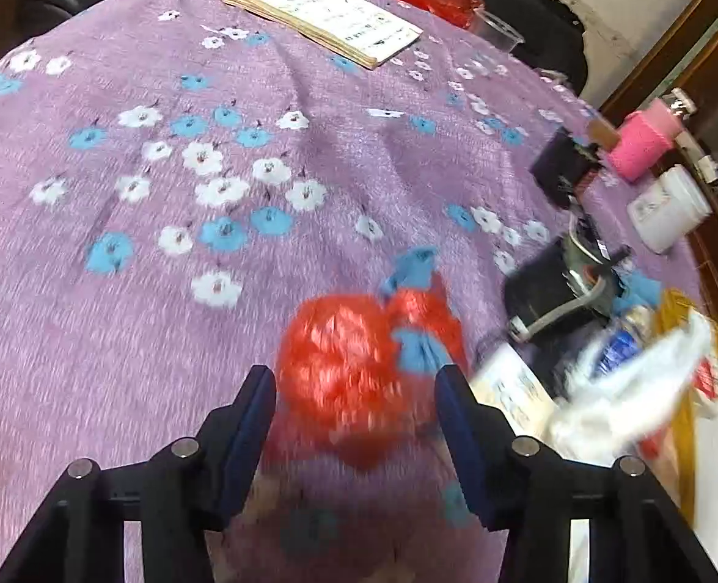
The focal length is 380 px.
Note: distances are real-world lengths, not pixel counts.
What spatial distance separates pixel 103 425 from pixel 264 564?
79 millimetres

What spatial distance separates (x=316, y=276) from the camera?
17.9 centimetres

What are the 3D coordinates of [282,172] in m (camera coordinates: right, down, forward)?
(-0.042, -0.065, 0.195)

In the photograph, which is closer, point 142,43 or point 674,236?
point 142,43

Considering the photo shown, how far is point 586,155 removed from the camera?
0.27 meters

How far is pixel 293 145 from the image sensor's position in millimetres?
206

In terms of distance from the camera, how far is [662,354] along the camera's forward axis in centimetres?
14.5

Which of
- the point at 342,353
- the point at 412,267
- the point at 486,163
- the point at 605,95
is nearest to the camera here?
the point at 342,353

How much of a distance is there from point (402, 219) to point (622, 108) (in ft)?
5.54

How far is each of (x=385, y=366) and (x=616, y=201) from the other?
466mm

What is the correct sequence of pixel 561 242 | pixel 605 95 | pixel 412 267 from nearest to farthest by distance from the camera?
pixel 412 267, pixel 561 242, pixel 605 95

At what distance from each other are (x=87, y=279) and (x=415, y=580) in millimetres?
192

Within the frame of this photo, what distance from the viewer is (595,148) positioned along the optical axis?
11.11 inches

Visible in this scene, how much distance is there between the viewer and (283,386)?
0.436 feet

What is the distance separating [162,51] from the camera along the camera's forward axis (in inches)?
8.34

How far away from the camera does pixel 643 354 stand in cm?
15.7

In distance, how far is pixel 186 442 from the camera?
76mm

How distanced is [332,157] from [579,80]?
5.281 feet

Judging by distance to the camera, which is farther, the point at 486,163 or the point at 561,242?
the point at 486,163

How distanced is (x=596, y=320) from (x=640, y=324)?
0.04m

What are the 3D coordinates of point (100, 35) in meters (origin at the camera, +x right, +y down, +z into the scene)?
(-0.209, -0.204, 0.194)

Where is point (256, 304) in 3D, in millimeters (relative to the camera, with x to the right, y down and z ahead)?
(-45, 6, 161)

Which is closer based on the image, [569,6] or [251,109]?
[251,109]
